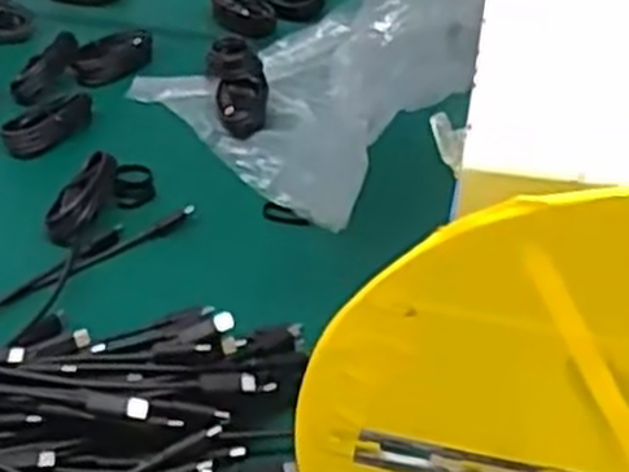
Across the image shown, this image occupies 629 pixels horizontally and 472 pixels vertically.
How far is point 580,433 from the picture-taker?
0.26 metres

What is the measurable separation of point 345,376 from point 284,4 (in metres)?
0.63

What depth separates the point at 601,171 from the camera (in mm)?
277

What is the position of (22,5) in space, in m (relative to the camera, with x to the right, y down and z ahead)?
(-0.251, -0.198, 0.825)

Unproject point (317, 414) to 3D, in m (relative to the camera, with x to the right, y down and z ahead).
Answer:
(0.000, 0.051, 0.284)

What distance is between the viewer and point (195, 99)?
0.74m

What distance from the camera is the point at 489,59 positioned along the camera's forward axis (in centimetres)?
29.6

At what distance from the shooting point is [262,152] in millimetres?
680

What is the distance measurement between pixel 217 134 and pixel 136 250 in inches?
5.26

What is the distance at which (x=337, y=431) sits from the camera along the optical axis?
286mm

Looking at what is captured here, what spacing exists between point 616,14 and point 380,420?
13.8 centimetres

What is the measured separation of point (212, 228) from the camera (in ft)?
2.04

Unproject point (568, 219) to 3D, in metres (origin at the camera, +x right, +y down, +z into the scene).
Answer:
(0.057, -0.004, 0.228)

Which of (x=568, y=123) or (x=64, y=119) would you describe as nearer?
(x=568, y=123)

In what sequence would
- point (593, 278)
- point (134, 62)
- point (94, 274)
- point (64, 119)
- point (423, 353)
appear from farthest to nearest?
point (134, 62) → point (64, 119) → point (94, 274) → point (423, 353) → point (593, 278)

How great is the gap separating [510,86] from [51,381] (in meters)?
0.27

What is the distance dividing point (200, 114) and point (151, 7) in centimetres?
18.9

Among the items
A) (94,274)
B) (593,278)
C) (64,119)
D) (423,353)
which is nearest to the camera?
(593,278)

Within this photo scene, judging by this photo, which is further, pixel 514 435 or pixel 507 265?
pixel 514 435

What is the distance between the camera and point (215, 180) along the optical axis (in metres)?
0.66

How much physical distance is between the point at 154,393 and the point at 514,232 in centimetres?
27.3

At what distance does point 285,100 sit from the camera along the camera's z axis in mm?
724

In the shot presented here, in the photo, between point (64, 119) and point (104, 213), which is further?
point (64, 119)
